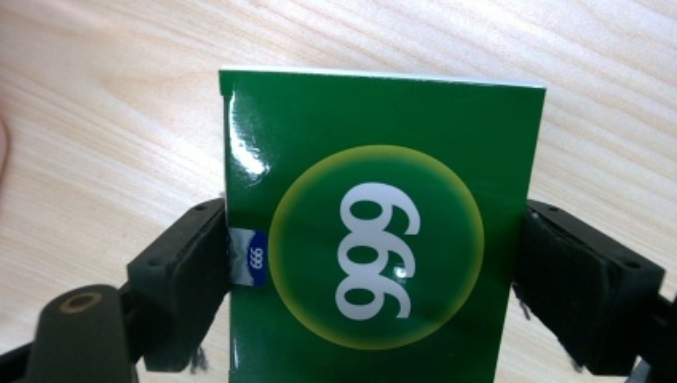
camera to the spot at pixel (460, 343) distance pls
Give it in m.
0.089 meters.
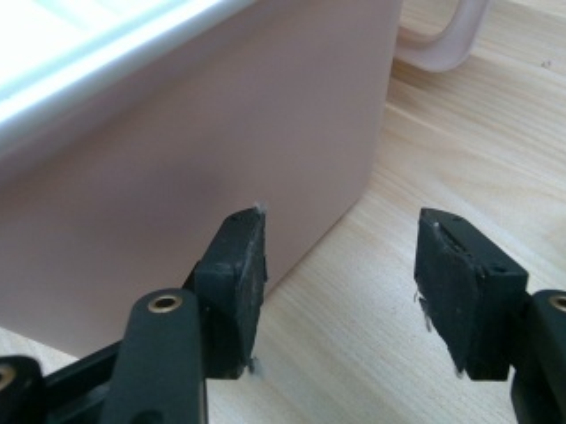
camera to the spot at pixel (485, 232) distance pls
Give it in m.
0.181 meters.
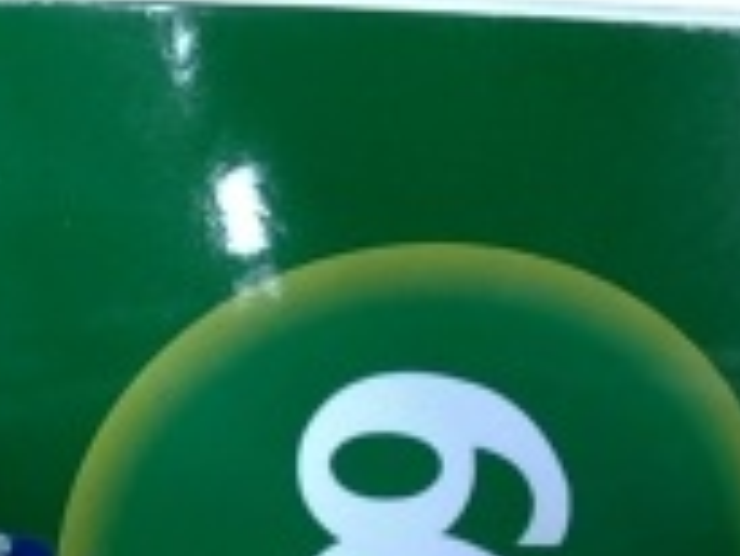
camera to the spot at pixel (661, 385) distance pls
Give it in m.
0.085 meters.
